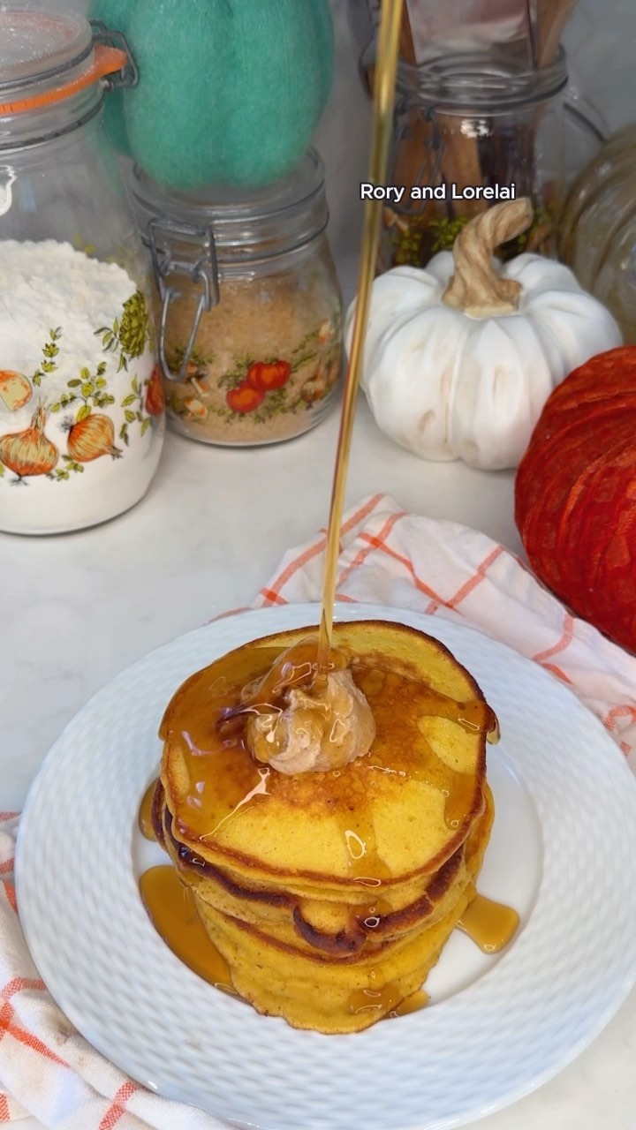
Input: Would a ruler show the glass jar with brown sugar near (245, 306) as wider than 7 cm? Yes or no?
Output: yes
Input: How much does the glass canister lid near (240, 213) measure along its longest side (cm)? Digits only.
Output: 8.5
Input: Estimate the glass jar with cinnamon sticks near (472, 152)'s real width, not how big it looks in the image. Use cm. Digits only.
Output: 9.5
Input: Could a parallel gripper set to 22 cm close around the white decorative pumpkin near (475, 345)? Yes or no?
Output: yes
